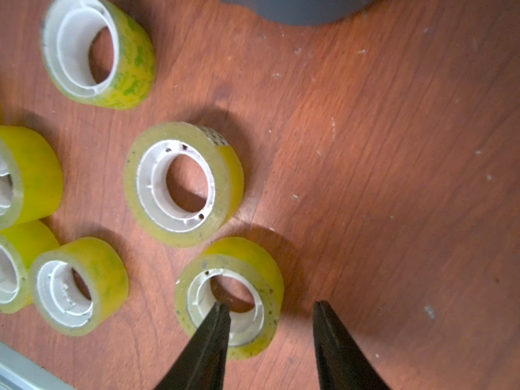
Which direction, left or right, aligns the end effector with the yellow tape roll at (73, 313)?
left
Which way, up or down in the wrist camera picture, should the jaws move so they point straight at the yellow-tinted roll at (19, 192)?
up
Need to know: does aligning with the yellow-tinted roll at (19, 192) require a leftward move of the jaws? (Y/N)
Y
How far must I push the gripper forward so the fingertips line up with the yellow-tinted roll at (19, 192)?
about 3.0 centimeters
How far forward until the jaws are level with the yellow tape roll at (73, 313)?
about 1.4 centimeters
